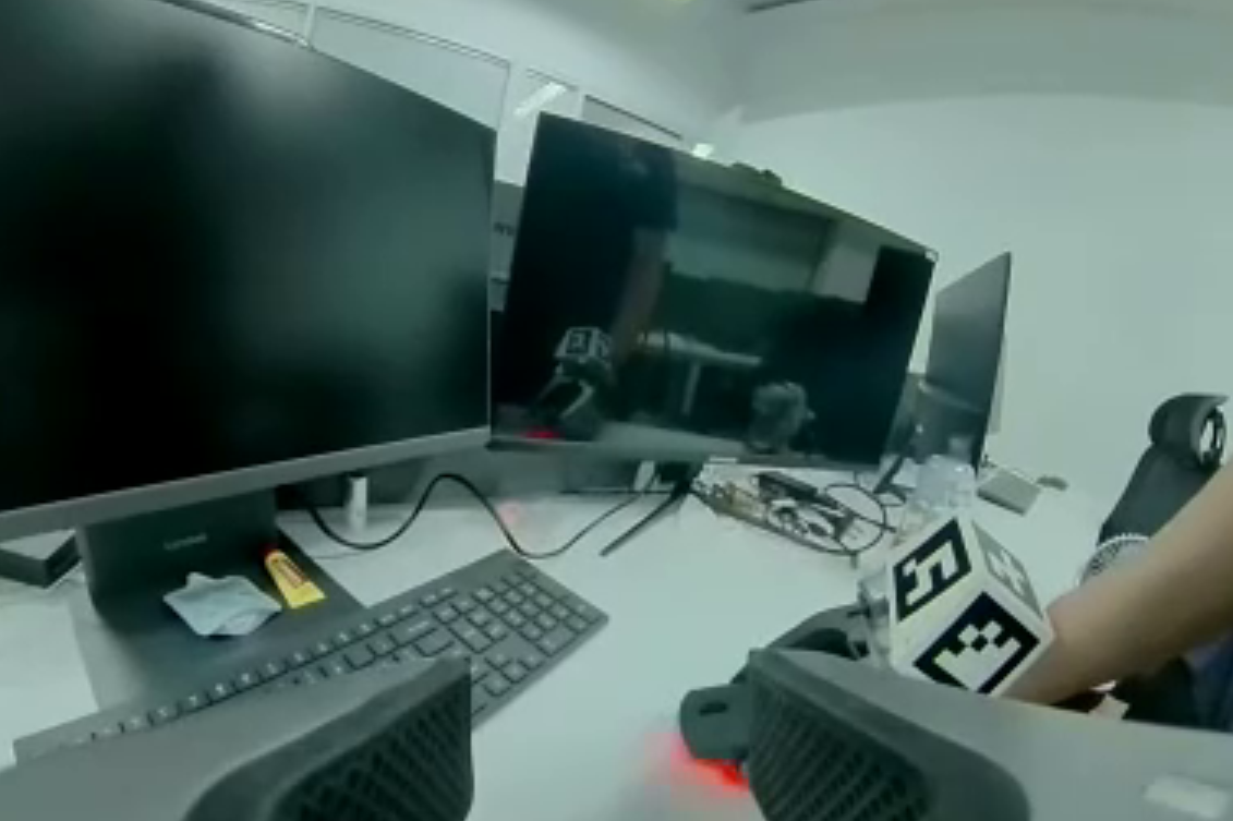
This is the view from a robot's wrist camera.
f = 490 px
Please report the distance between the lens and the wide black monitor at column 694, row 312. 574 millimeters
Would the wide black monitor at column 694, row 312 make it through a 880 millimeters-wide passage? yep
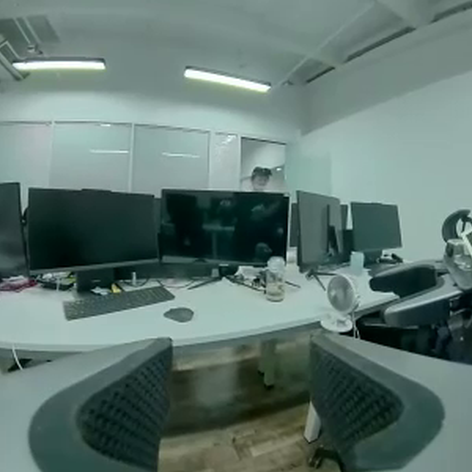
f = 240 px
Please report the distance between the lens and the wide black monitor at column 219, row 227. 1126 millimeters
